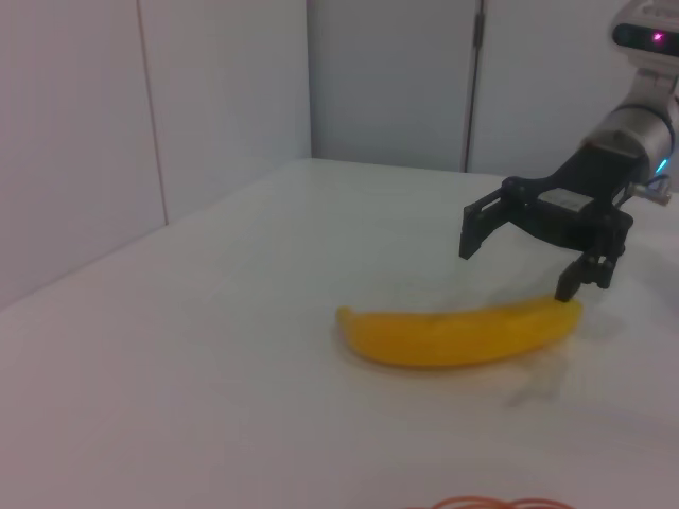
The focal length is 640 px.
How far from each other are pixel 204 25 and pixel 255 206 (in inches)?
8.40

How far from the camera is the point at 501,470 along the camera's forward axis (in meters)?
0.353

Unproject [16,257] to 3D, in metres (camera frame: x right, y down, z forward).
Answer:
(-0.266, 0.000, 0.551)

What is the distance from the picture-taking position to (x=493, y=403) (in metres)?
0.409

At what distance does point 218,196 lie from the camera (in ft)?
2.653

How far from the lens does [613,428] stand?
385mm

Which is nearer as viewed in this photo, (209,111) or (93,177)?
(93,177)

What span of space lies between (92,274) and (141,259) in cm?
5.0

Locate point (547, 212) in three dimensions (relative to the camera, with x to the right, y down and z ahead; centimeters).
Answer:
(14.8, -3.1, 44.7)

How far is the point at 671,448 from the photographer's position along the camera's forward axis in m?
0.369

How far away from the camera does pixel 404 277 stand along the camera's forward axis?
59.0 centimetres

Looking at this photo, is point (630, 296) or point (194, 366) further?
point (630, 296)

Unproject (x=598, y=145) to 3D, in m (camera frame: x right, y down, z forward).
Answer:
(0.198, -0.083, 0.483)

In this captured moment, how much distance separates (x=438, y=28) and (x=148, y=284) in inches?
21.56

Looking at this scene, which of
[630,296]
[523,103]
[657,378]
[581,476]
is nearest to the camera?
[581,476]

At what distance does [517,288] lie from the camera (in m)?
0.564

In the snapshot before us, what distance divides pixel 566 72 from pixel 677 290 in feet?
1.306

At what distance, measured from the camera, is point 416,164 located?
0.971 metres

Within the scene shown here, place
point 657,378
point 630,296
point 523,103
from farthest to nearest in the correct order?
point 523,103
point 630,296
point 657,378

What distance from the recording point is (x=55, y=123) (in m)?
0.565

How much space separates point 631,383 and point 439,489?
169 millimetres

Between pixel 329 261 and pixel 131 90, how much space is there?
258 mm

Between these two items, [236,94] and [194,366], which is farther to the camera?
[236,94]
